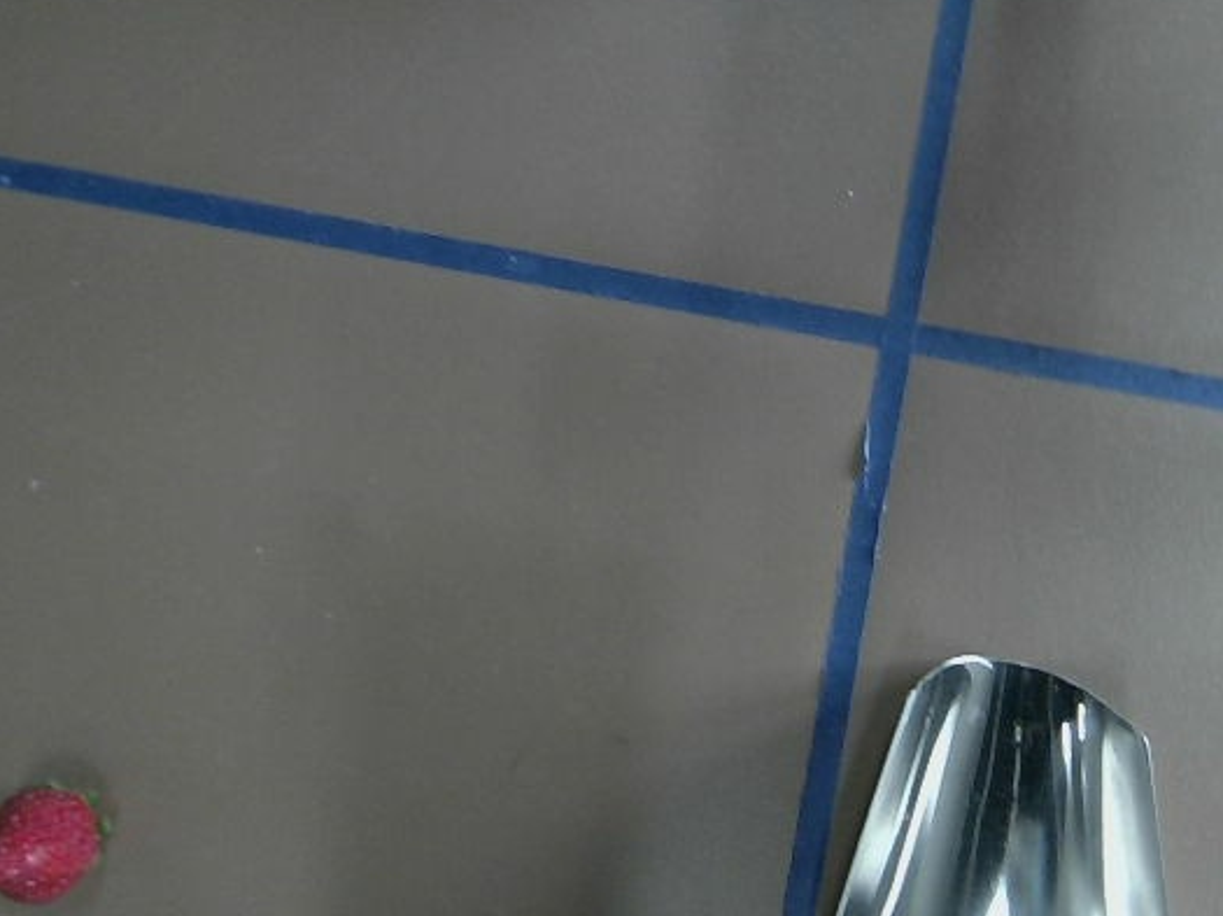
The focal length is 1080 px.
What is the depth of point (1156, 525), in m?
0.33
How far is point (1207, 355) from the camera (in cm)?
33.7
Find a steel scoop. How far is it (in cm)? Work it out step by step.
Position in the image: (1000, 905)
Edges: (860, 842), (1156, 842)
Apparent size = 1156 − 860 = 296 px
Real size ≈ 8.6 cm
Depth = focal length × real size ÷ apparent size = 1080 × 8.6 ÷ 296 = 31.4 cm
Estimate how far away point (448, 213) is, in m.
0.34
